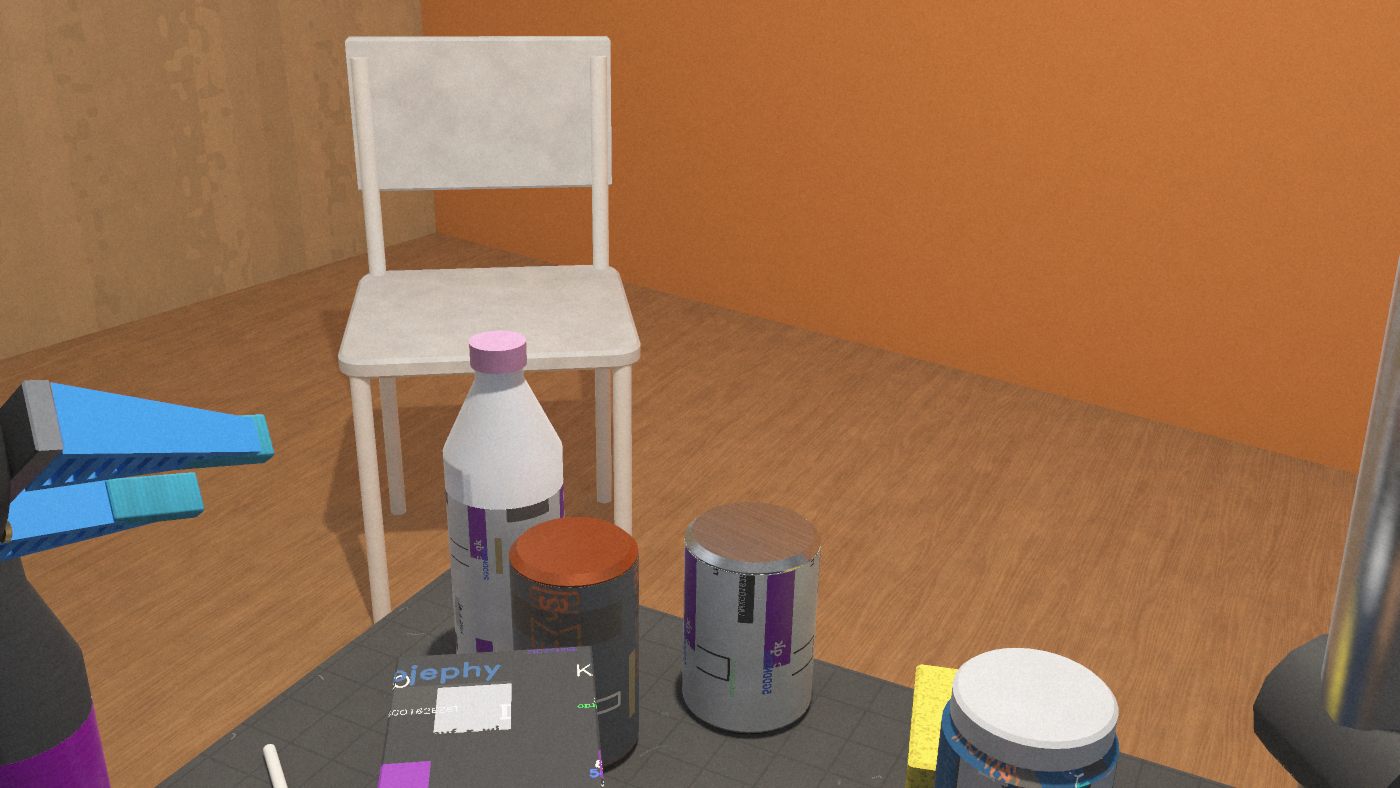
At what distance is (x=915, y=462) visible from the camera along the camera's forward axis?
2581 mm

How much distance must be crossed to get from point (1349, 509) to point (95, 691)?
2201mm

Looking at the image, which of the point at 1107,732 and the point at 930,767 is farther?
the point at 930,767

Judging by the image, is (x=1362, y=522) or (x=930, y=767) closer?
(x=1362, y=522)

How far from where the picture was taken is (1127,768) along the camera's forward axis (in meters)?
0.685

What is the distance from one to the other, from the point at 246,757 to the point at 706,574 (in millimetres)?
265

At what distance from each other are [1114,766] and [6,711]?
0.439 meters

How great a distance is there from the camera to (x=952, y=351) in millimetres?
3038

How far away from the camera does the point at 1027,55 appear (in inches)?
106.48

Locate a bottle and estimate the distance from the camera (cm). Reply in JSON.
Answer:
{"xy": [496, 487], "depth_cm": 67.4}

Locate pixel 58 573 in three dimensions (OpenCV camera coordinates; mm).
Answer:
(-1076, 301, 2141)

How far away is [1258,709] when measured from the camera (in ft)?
1.857

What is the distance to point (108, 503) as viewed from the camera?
1.127 ft

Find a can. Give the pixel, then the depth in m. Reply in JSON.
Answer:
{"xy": [584, 606], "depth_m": 0.629}

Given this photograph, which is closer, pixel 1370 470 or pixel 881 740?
pixel 1370 470

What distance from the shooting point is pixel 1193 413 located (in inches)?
107.64

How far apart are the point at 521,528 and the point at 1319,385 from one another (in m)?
2.305

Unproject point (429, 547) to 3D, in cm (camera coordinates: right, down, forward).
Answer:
(-47.5, 26.9, 224.0)

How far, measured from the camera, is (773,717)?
0.699 metres
